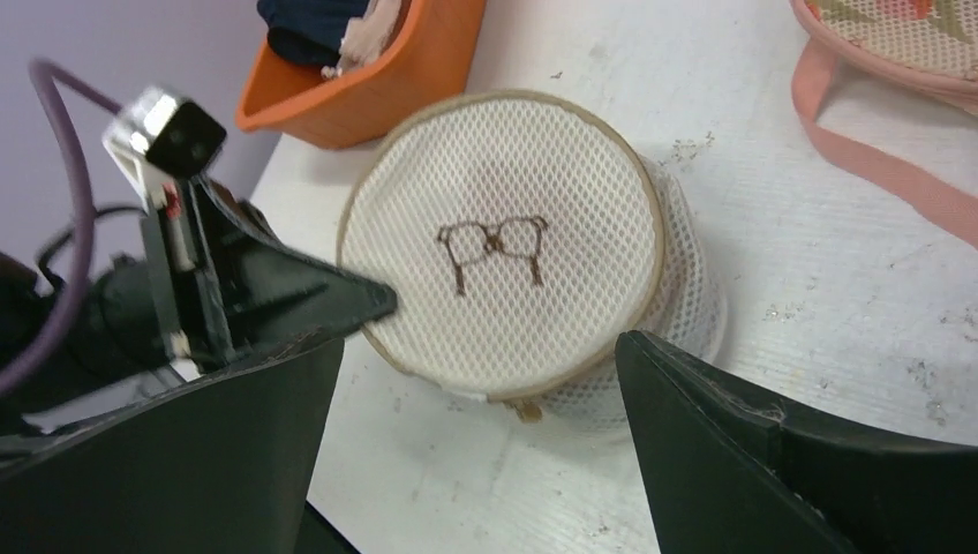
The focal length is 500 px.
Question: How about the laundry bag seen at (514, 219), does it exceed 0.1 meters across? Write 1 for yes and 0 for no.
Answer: 1

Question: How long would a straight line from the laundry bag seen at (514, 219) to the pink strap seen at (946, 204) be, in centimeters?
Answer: 20.7

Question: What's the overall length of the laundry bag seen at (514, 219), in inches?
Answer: 8.5

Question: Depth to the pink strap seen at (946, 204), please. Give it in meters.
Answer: 0.237

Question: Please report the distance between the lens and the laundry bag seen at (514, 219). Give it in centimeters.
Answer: 24.4

